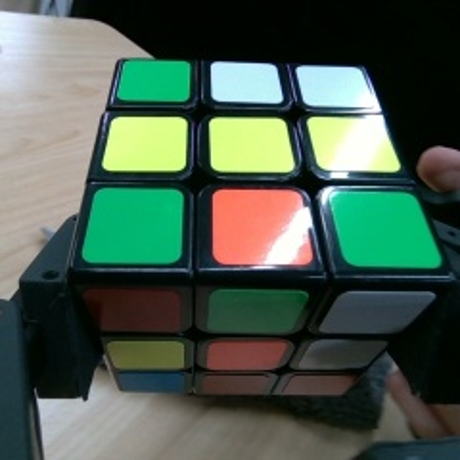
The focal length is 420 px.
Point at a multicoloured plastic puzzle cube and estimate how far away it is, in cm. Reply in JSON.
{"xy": [257, 259], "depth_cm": 6.3}
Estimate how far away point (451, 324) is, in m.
0.066
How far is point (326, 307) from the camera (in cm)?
6.7
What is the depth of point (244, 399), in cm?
23.0
